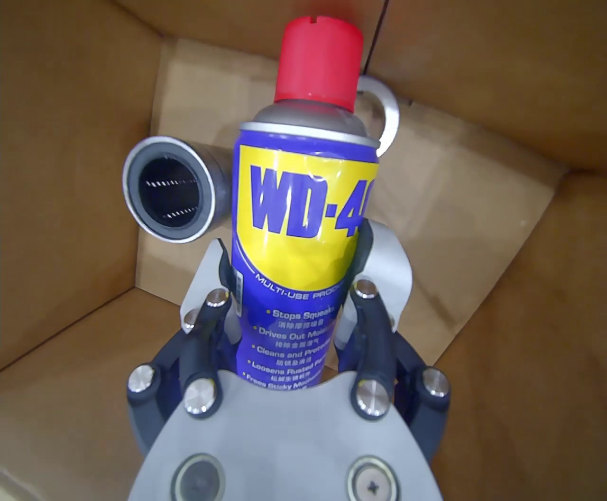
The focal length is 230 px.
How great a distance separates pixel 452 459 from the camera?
13.3 cm

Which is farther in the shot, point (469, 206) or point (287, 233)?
point (469, 206)

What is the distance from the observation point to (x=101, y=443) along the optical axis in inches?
4.31

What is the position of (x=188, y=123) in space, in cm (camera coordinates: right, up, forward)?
(-7.6, 8.2, 15.7)

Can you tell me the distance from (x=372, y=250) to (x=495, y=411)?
139 mm

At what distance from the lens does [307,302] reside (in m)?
0.096

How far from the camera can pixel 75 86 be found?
115 millimetres

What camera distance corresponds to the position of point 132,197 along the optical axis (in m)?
0.116

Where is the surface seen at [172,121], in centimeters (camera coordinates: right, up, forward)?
(-8.9, 8.5, 15.9)

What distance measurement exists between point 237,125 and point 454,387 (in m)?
0.248

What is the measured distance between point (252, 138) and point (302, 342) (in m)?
0.087

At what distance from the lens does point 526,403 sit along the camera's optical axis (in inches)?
4.26

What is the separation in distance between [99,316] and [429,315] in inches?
10.22

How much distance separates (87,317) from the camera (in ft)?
0.540

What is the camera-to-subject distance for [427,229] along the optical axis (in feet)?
0.499

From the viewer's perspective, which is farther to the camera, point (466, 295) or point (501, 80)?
point (466, 295)

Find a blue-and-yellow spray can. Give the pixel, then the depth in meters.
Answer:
[304,227], 0.087 meters

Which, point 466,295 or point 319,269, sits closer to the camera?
point 319,269

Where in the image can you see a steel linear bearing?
(170, 194)
